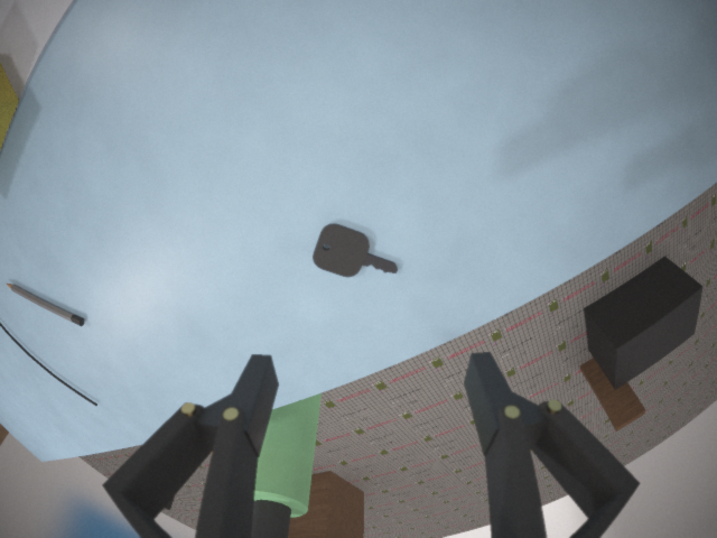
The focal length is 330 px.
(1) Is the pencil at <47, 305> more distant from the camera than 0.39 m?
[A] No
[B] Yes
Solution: [A]
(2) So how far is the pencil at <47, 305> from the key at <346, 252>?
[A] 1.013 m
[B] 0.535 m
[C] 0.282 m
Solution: [C]
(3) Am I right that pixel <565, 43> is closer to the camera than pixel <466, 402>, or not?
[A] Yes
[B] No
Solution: [A]
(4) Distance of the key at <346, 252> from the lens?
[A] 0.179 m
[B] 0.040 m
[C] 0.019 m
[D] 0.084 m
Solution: [A]
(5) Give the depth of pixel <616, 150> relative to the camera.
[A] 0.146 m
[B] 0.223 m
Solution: [A]
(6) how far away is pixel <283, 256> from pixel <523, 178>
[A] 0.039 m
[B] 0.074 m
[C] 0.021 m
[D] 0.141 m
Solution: [D]
